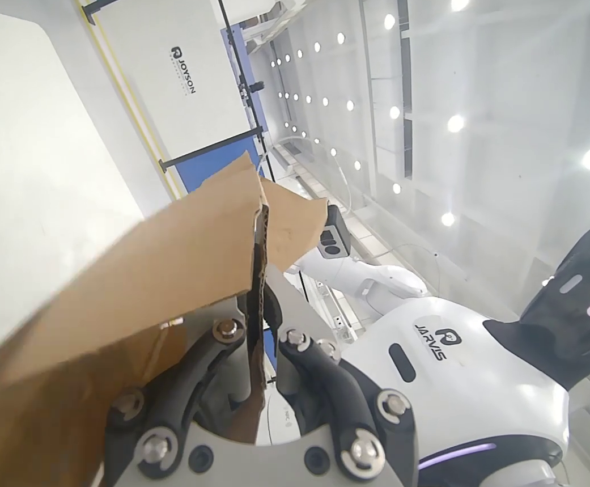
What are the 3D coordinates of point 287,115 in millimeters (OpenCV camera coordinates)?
(-228, -3748, 8280)

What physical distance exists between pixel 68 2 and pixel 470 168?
5.532m

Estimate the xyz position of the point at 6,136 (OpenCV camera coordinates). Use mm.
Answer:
(-387, -150, 313)

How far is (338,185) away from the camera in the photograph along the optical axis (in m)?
8.028

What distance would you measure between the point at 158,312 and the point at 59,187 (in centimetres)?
48.4

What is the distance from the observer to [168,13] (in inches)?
92.58

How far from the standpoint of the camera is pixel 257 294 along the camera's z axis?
11.5cm

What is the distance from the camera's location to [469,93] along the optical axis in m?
4.422

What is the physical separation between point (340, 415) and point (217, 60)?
10.501 ft

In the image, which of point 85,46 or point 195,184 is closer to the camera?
point 85,46

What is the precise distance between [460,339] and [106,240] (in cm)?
63.3

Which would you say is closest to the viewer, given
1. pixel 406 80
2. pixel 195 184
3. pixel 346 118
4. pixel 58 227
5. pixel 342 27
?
pixel 58 227

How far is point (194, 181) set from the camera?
3.173 m

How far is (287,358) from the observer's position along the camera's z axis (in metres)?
0.085

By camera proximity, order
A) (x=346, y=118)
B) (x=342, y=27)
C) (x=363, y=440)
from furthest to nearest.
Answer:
(x=346, y=118) → (x=342, y=27) → (x=363, y=440)

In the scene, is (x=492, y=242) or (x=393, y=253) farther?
(x=393, y=253)

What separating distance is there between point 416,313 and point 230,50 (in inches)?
137.11

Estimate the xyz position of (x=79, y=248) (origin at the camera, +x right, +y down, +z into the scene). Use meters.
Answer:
(-0.349, 0.005, 0.396)

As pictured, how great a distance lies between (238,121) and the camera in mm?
2919

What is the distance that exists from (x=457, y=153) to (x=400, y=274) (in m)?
5.180

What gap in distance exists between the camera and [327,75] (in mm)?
6828

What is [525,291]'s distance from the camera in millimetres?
4461

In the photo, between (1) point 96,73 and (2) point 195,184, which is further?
(2) point 195,184
